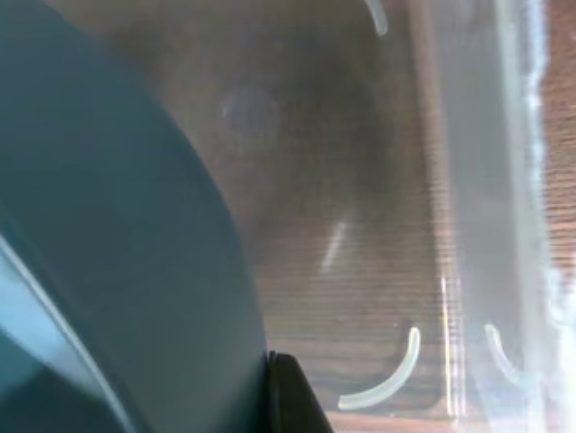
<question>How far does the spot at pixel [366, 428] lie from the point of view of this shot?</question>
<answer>19.3 cm</answer>
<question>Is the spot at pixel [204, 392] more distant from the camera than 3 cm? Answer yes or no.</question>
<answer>yes</answer>
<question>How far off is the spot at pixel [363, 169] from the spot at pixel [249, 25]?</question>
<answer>5.6 cm</answer>
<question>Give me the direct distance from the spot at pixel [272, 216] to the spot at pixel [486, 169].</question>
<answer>6.5 cm</answer>
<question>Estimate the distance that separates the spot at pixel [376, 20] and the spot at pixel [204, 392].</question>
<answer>12.3 cm</answer>
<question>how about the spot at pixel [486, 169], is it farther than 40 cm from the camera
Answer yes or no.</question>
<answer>no</answer>
